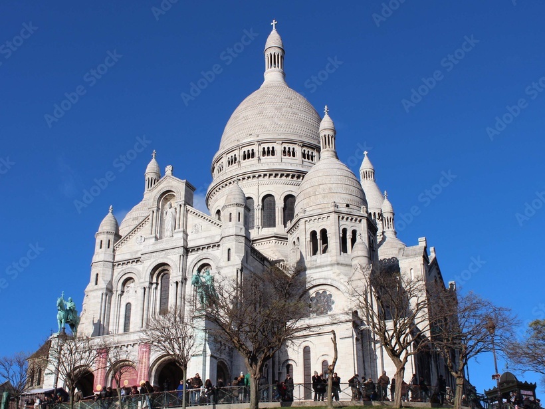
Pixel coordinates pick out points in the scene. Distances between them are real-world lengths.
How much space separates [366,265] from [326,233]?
7.02m

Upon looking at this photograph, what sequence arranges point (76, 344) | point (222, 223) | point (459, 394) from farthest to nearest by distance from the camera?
point (222, 223) → point (76, 344) → point (459, 394)

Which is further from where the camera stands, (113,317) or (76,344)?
(113,317)

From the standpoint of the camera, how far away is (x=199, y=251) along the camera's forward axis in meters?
60.7

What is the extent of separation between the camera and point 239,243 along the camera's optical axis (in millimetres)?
58757

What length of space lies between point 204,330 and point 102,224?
2128 cm

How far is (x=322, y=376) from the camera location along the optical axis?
4792 centimetres

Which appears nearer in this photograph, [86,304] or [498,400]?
[498,400]

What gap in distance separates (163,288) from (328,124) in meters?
27.0

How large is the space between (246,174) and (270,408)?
42.6 metres

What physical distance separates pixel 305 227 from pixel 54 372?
86.1 feet

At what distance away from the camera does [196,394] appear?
140 ft

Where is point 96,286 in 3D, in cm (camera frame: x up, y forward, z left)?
(-703, 6228, 1511)

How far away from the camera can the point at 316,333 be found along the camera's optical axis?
55696mm

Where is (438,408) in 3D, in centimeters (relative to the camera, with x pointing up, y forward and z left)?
(-1099, 3944, -893)

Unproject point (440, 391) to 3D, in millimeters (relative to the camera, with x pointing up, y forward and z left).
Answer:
(-10885, 42672, -9775)

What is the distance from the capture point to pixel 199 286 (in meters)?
51.7

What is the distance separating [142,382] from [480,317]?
70.7ft

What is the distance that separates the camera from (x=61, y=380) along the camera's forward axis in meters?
53.5

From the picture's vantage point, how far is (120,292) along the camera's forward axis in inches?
2457

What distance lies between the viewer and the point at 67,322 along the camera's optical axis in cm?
5633

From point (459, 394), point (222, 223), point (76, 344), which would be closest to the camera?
point (459, 394)
